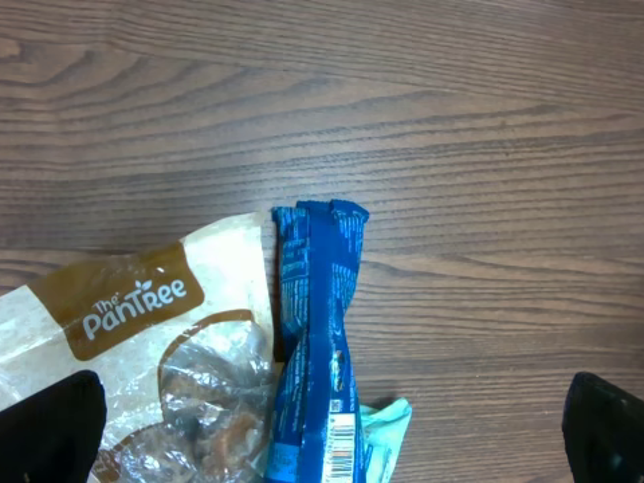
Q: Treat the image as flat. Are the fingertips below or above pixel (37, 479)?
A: above
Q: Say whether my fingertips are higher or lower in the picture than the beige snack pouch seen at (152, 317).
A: lower
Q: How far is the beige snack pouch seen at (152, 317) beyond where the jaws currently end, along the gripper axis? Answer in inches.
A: 4.6 in
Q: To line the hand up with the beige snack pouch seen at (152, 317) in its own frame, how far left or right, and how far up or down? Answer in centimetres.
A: 9.1 cm to the left, then 6.3 cm down
